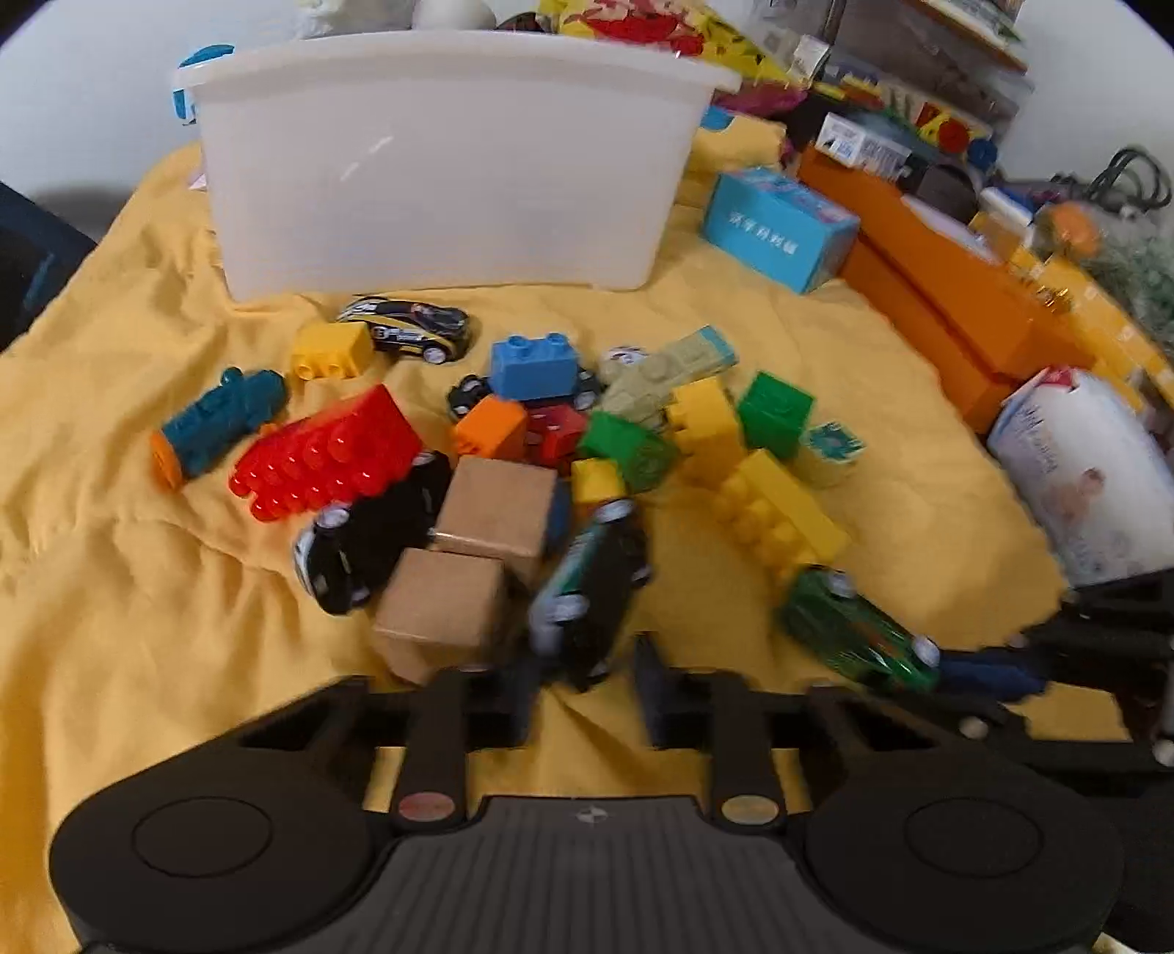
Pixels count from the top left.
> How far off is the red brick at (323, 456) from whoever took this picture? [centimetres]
Depth: 13.9cm.
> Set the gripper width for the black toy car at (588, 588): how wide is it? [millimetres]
Probably around 24mm.
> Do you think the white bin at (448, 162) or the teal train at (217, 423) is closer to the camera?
The teal train is nearer.
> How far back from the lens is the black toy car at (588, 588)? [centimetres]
I'd say 14.2cm.
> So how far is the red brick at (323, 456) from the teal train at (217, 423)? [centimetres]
Around 8.0cm.
